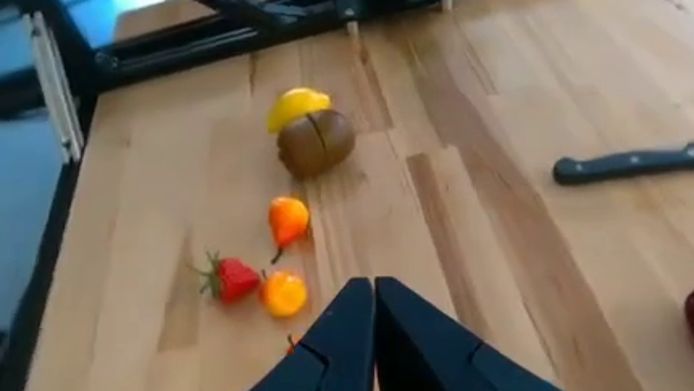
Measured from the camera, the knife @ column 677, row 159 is 389 mm away.
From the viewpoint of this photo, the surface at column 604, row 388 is 306 mm away.
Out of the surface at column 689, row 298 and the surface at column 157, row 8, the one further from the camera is the surface at column 157, row 8.
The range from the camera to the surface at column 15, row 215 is 499 mm.
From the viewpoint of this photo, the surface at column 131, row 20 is 680 mm away.
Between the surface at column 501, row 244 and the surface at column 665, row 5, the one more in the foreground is the surface at column 501, row 244.
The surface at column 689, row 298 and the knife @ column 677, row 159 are 128 mm apart.
